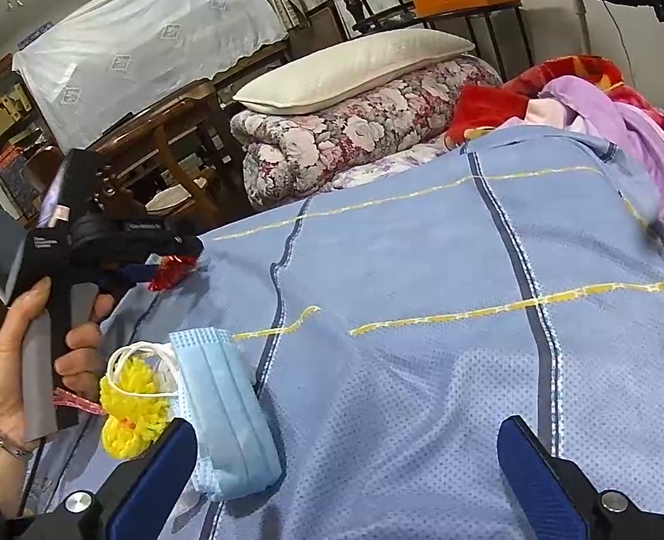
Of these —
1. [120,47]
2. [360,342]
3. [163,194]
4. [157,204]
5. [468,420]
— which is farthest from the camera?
[120,47]

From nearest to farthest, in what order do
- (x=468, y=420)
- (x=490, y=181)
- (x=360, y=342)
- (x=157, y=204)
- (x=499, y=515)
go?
(x=499, y=515) < (x=468, y=420) < (x=360, y=342) < (x=490, y=181) < (x=157, y=204)

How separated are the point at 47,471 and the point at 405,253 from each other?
32.4cm

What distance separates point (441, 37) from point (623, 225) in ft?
3.706

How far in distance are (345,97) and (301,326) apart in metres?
0.874

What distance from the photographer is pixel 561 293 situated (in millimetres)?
165

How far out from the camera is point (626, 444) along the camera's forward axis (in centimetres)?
9.6

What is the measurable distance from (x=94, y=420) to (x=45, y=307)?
0.097 meters

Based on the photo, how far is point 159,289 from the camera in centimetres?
35.6

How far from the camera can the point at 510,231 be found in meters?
0.221

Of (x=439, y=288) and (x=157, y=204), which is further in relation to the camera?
(x=157, y=204)

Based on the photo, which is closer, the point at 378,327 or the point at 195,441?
the point at 195,441

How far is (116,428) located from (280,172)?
0.819 meters

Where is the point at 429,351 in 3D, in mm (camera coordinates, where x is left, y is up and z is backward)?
(-45, -37, -171)

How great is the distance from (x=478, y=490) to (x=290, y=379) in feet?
0.367

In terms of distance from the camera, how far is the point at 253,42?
8.924 feet

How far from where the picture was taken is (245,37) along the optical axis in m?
2.685

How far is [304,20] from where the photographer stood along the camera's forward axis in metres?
2.399

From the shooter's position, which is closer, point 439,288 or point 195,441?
point 195,441

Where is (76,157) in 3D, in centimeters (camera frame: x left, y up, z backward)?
(20.7, 9.8, -25.5)

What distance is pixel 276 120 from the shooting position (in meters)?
0.942

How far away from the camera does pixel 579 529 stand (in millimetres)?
55

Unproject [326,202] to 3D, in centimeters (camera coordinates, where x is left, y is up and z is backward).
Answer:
(0.5, 6.5, -36.6)
